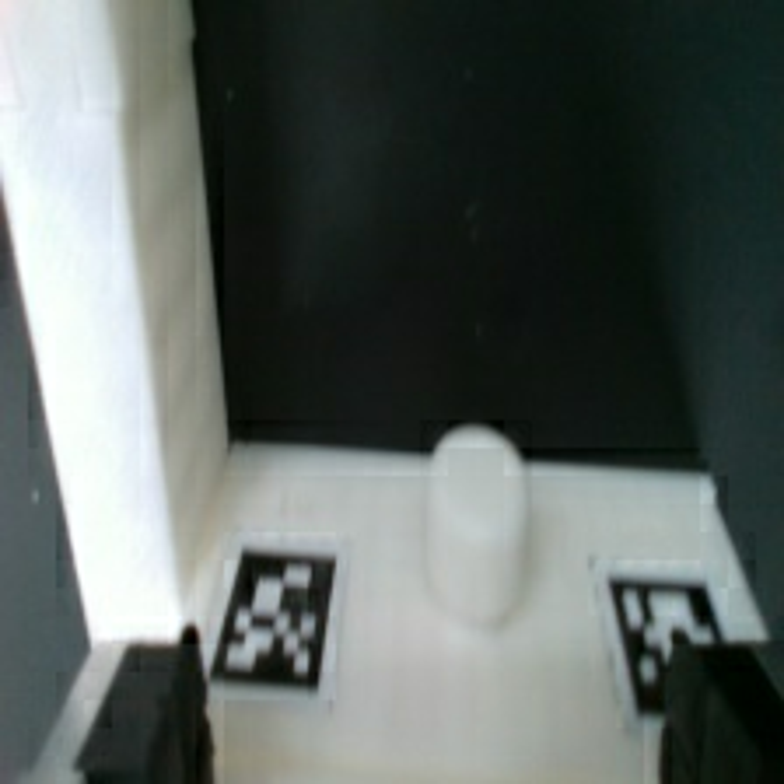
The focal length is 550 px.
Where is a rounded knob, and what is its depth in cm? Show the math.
Position in the image: (474, 526)
Edge pixels: (428, 525), (523, 525)
Apparent span = 523 - 428 = 95 px
Real span ≈ 1.8 cm
Distance from the camera = focal length · real span / apparent span = 550 · 1.8 / 95 = 10.4 cm
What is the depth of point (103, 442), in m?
0.102
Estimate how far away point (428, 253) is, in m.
0.116
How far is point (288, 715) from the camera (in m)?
0.103
